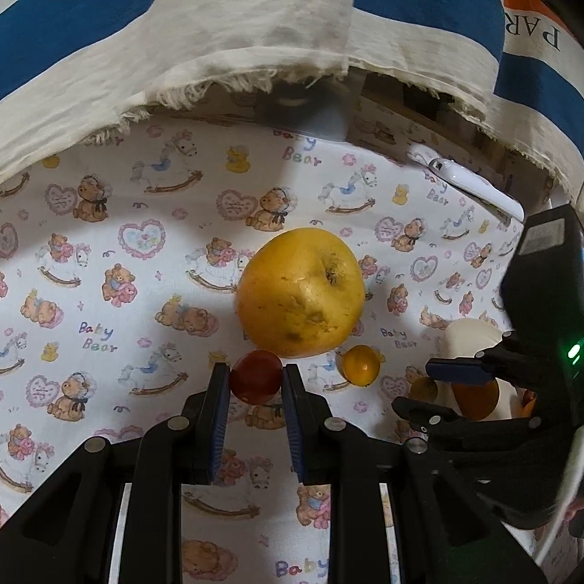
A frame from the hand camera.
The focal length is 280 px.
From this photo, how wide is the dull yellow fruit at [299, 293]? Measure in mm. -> 87 millimetres
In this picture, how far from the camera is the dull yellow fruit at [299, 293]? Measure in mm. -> 152 millimetres
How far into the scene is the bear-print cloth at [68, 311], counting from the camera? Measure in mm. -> 193 millimetres
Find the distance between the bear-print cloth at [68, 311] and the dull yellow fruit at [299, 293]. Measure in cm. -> 18.4 centimetres
